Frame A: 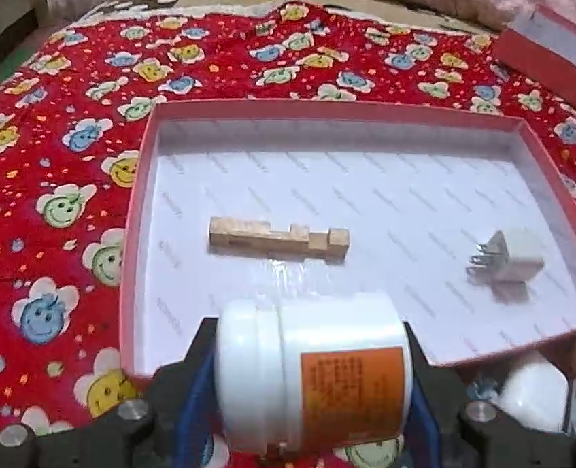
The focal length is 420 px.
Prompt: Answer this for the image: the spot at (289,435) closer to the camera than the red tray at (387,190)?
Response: yes

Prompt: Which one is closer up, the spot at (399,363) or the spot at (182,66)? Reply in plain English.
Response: The spot at (399,363) is in front.

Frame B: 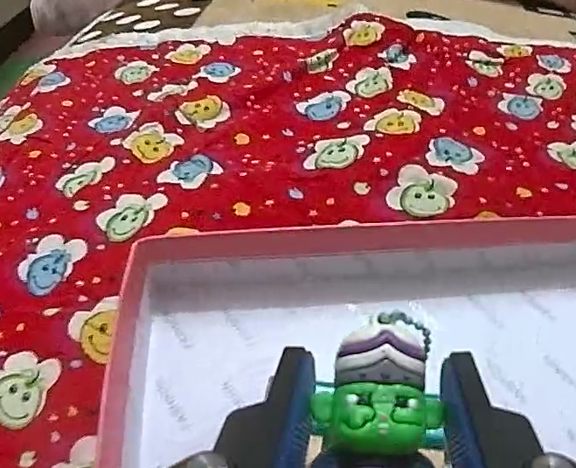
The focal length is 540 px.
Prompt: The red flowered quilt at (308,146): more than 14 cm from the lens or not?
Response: yes

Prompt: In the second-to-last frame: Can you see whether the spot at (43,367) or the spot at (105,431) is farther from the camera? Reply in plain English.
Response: The spot at (43,367) is further.

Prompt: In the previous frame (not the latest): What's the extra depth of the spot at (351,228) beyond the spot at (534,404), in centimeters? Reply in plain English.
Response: Looks like 7.9 cm.

